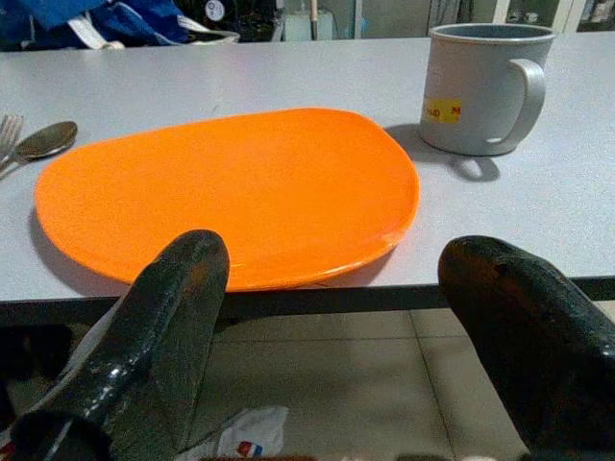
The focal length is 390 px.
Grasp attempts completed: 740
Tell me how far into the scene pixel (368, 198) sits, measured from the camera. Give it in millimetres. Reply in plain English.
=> Roughly 223 mm.
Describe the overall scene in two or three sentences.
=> A pale tabletop holds an orange plate, a grey mug with a small yellow sticker, and a spoon and fork at the left edge. Two dark gripper fingers reach in from the bottom of the view. Blue fabric lies at the back left, and a tiled floor shows below the table's edge.
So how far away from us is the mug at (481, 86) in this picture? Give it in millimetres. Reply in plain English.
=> Roughly 262 mm.
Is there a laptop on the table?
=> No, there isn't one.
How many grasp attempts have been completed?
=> 740 grasp attempts have been completed.
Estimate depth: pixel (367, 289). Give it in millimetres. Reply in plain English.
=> Estimated at 181 mm.
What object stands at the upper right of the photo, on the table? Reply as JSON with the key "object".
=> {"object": "mug"}
